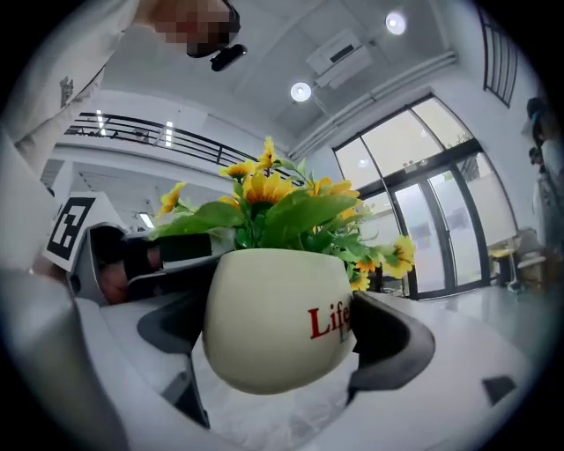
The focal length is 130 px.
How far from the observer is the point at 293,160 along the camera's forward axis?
4524 millimetres

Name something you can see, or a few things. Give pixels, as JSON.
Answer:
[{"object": "white flower pot", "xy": [272, 321]}]
